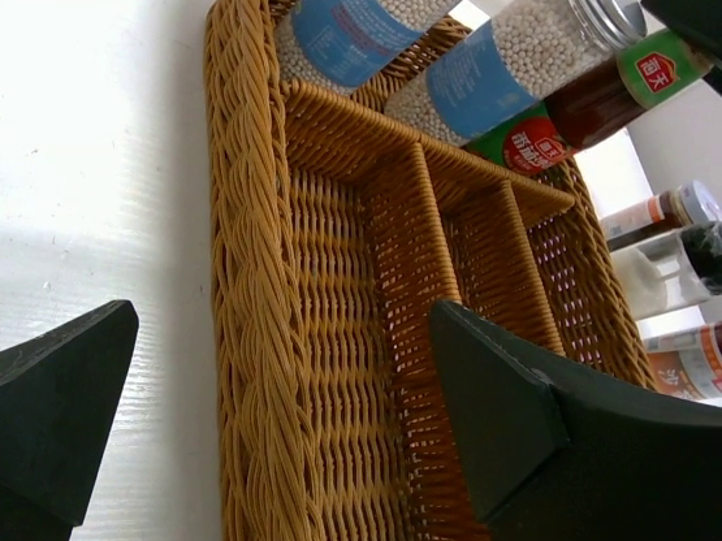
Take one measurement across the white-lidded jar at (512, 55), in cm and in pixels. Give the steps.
Real size ≈ 5.6 cm
Edges: (488, 21), (543, 98)
Size in pixels = sqrt((543 - 488)^2 + (98 - 21)^2) = 95 px
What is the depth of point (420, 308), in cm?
25.8
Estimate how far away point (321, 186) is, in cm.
29.6
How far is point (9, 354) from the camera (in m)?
0.101
